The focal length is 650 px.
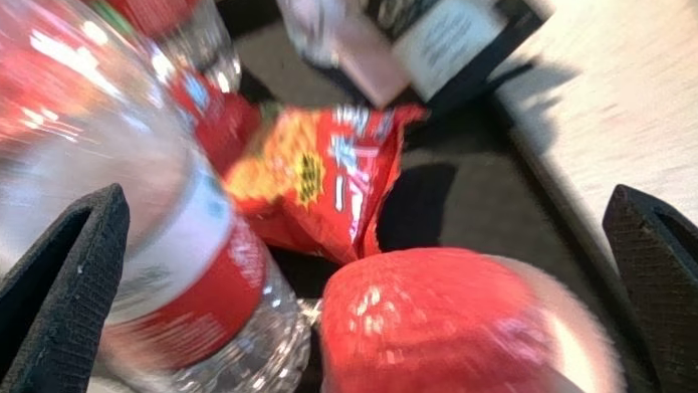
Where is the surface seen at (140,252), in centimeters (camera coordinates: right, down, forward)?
(-5.7, 1.5, 17.3)

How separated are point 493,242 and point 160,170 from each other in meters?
0.163

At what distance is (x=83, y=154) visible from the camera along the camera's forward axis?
0.509 feet

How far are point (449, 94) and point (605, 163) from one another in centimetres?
8.0

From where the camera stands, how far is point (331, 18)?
1.068 feet

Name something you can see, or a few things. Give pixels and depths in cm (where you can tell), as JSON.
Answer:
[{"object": "small carton", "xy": [435, 2], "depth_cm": 32.5}, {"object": "red snack packet", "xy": [325, 171], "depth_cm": 27.7}, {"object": "black tray", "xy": [474, 163], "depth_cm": 31.6}, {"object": "white ruffled sleeve", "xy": [456, 364]}]

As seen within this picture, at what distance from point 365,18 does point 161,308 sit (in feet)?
0.629

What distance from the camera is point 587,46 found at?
0.349 metres

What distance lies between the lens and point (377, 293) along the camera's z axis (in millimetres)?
202

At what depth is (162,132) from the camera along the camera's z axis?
0.175 m

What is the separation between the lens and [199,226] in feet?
0.620

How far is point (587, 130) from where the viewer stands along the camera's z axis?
0.315 m

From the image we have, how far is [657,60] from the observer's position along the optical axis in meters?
0.331

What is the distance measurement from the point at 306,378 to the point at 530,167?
139mm

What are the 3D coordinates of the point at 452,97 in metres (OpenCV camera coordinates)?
(0.051, -0.049, 0.328)
